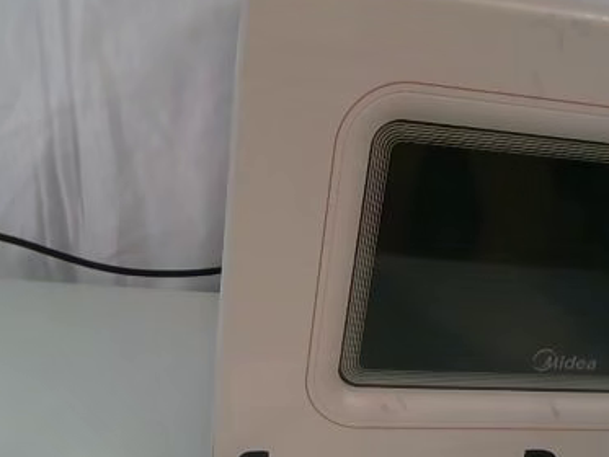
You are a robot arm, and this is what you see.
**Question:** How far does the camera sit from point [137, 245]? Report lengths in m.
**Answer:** I'd say 0.606 m.

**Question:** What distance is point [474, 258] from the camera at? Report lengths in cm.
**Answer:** I'd say 28.1 cm.

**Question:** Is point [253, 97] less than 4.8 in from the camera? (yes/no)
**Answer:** No.

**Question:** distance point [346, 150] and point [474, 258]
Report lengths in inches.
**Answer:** Just about 3.1 in.

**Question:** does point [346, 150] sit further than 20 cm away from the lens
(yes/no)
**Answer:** Yes.

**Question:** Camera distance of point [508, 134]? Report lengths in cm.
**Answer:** I'd estimate 25.8 cm.

